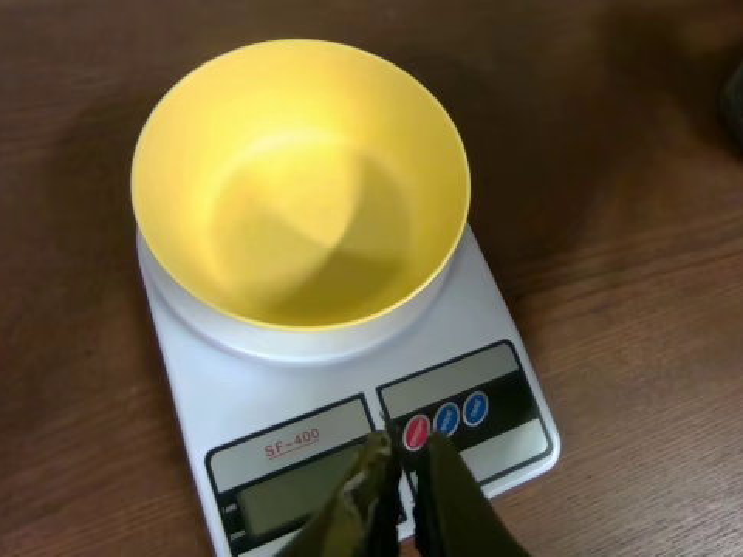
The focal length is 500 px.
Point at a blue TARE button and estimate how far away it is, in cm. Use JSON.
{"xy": [474, 407], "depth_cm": 22.6}
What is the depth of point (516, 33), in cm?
34.4
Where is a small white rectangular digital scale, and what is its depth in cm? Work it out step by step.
Location: (279, 420)
Edge pixels: (176, 405), (509, 316)
Size in the image = sqrt((509 - 176)^2 + (405 - 316)^2) = 345 px
Real size ≈ 15.2 cm
Depth = focal length * real size / size in the image = 500 * 15.2 / 345 = 22.0 cm
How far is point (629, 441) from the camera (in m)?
0.254
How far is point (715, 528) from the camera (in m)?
0.246
